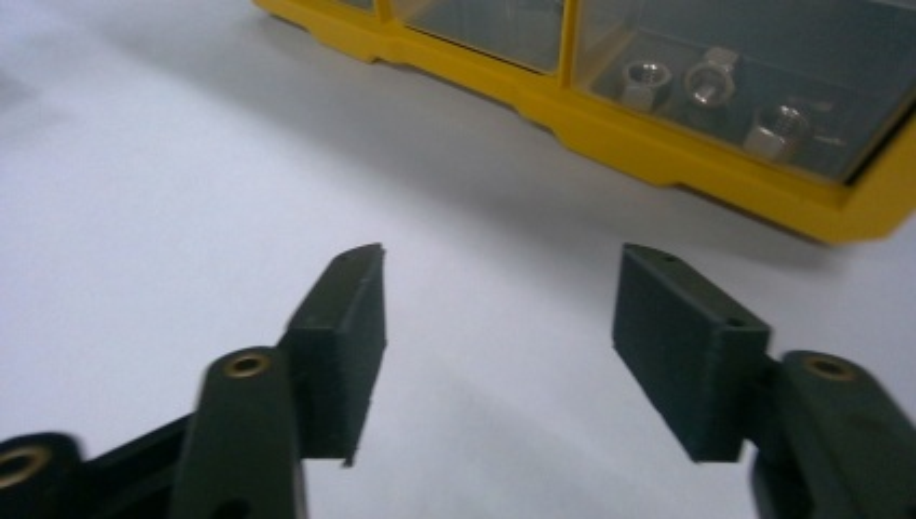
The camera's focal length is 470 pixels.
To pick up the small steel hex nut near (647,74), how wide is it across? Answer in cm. 1.8 centimeters
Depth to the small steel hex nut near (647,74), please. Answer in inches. 7.4 inches
